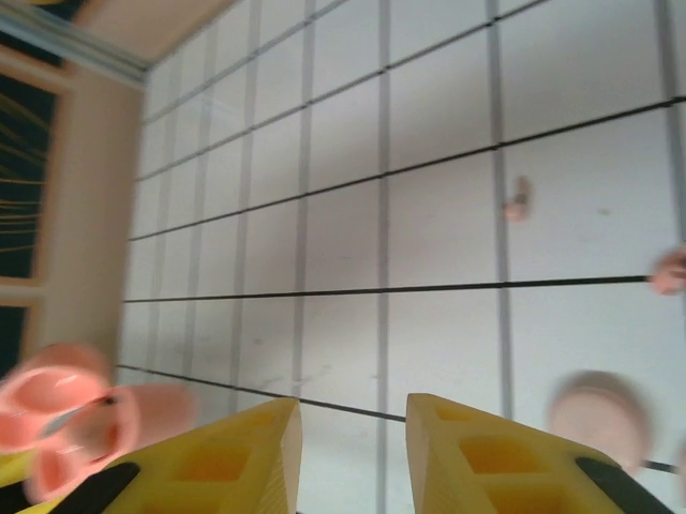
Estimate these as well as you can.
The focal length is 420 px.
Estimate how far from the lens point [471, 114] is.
Depth: 31.9 centimetres.
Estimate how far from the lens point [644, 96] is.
Depth: 24.7 centimetres.
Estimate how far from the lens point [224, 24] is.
Depth: 58.2 centimetres.
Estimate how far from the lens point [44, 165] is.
Depth: 67.1 centimetres.
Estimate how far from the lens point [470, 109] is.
Depth: 32.1 centimetres.
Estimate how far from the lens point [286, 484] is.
Depth: 7.6 centimetres.
